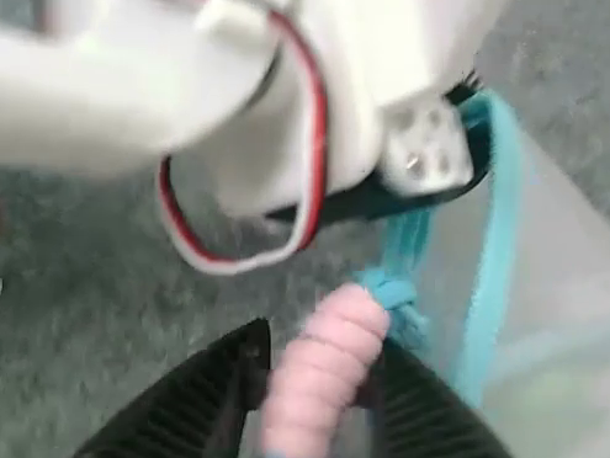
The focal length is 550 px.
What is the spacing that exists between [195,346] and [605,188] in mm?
236

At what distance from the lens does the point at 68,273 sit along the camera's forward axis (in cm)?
22.7

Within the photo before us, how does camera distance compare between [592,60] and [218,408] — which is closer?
[218,408]

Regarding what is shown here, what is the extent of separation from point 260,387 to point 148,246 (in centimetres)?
13.4

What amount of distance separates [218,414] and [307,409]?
0.75 inches

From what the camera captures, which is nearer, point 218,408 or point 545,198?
point 218,408

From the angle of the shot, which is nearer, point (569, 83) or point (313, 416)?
point (313, 416)

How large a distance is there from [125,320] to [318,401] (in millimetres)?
143

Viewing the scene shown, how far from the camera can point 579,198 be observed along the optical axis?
0.300 m

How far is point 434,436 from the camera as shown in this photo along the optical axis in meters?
0.093

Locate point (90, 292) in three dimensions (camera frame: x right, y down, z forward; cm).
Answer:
(-8.7, 2.6, 22.8)

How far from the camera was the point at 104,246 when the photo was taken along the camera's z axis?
232 millimetres

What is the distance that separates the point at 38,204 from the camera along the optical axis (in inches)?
8.99

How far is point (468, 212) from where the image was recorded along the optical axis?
0.913 feet

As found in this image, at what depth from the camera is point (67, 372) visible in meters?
0.222

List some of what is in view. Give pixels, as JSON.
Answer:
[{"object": "knotted teal cord", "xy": [398, 294]}]

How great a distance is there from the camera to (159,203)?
0.239 metres

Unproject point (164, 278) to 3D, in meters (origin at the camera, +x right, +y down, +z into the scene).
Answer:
(-0.059, 0.021, 0.235)
